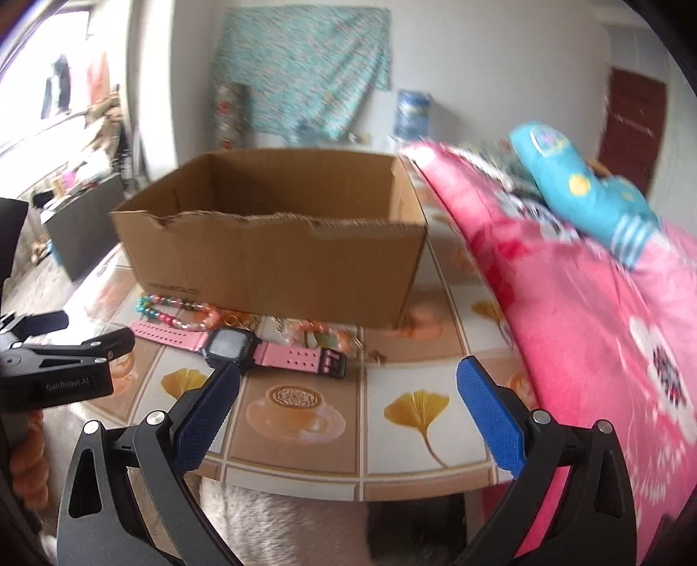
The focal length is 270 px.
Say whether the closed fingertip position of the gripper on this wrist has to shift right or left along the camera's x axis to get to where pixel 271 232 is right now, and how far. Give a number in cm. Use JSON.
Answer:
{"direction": "left", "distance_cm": 5.4}

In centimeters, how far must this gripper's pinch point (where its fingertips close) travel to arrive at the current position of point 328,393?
8.3

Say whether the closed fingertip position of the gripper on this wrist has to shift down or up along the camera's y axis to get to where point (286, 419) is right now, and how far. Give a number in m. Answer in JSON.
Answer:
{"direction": "down", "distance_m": 0.060}

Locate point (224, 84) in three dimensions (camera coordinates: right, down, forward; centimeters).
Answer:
(-87.1, -147.0, 136.6)

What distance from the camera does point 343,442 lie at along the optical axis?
0.168 meters

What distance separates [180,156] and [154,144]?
0.736ft

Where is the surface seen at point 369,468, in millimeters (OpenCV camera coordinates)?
(17, 124, 153)

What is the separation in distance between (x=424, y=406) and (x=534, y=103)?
264.5cm

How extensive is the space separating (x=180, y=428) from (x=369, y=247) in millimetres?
160

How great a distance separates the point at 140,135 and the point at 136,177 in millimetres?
326

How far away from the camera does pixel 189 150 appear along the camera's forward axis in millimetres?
1479

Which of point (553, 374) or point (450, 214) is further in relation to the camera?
point (450, 214)

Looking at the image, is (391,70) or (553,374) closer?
(553,374)

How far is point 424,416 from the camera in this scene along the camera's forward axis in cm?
18.4

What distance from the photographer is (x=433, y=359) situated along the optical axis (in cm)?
22.5

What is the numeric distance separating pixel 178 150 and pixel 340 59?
1.312 m

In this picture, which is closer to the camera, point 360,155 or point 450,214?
point 360,155

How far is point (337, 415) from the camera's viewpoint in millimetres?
184

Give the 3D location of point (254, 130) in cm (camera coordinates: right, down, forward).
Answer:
(-71.9, -125.1, 178.2)

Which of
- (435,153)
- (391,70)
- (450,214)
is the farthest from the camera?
(391,70)

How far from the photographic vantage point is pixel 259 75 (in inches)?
57.70

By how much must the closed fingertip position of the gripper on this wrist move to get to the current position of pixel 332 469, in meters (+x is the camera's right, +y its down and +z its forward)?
(-0.009, 0.087, 0.023)

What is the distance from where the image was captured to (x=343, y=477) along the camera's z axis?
0.147 meters

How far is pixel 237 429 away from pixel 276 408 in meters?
0.035

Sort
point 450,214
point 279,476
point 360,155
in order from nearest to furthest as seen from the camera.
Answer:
point 279,476
point 360,155
point 450,214

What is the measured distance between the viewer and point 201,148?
1.620 metres

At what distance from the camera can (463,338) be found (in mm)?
244
